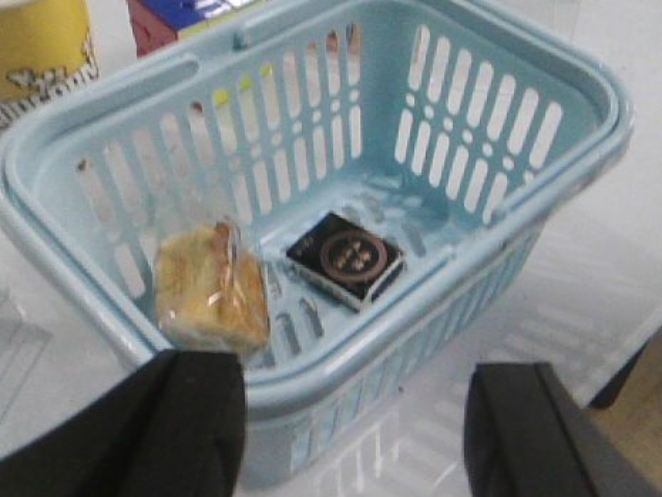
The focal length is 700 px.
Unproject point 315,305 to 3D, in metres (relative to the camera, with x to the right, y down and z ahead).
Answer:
(-0.011, 0.042, 0.513)

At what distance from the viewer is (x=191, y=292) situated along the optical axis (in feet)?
1.438

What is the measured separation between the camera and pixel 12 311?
523 millimetres

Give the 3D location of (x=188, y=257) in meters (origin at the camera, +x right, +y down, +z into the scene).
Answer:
(-0.092, 0.005, 0.456)

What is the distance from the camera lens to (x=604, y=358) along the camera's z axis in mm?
494

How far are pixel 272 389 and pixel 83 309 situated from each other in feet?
0.309

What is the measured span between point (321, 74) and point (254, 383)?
278 millimetres

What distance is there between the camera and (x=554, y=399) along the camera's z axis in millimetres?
101

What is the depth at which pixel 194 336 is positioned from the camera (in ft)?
1.432

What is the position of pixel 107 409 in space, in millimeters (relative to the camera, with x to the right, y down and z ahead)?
(-29, 21, 94)

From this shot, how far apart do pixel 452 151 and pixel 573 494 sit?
45.8 centimetres

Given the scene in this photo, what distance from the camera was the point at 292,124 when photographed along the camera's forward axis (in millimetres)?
502

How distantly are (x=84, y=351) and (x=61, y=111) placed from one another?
19.2cm

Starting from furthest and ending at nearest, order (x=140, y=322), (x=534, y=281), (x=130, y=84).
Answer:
(x=534, y=281), (x=130, y=84), (x=140, y=322)

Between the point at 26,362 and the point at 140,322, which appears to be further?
the point at 26,362

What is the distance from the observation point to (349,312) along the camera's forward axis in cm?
50.8

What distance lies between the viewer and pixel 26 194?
0.340 metres

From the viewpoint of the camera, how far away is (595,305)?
0.522 metres

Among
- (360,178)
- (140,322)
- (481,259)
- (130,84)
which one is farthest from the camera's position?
(360,178)

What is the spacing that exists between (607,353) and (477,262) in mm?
230

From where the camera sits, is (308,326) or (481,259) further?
(308,326)

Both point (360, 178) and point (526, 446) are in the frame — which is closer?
point (526, 446)

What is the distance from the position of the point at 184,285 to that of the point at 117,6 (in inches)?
17.31
